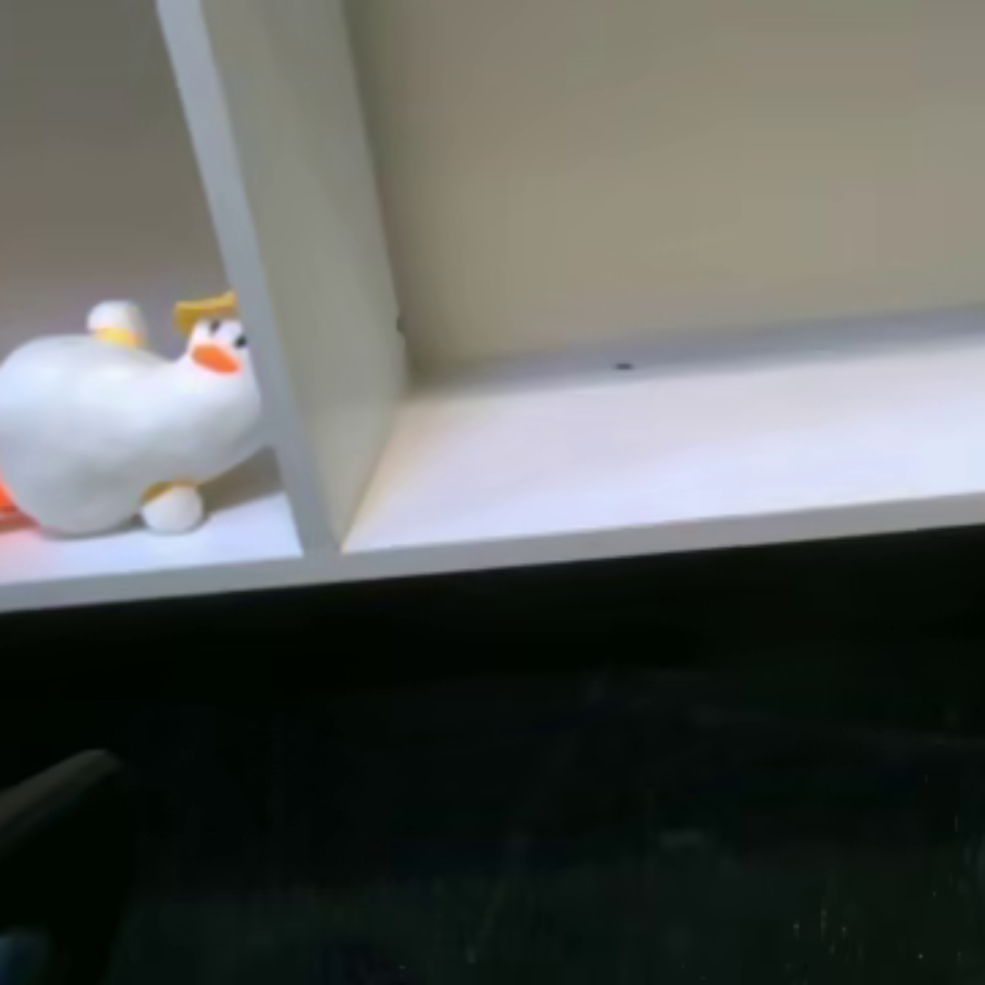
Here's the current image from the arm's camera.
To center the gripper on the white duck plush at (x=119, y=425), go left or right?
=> The white duck plush at (x=119, y=425)? left.
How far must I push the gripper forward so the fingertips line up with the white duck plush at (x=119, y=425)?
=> 22.3 centimeters more.
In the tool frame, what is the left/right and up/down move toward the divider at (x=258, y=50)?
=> Move 10.2 centimeters left and 6.6 centimeters up.
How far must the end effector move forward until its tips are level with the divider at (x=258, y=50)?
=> Something like 24.4 centimeters.
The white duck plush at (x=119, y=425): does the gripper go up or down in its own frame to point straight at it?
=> It's down.
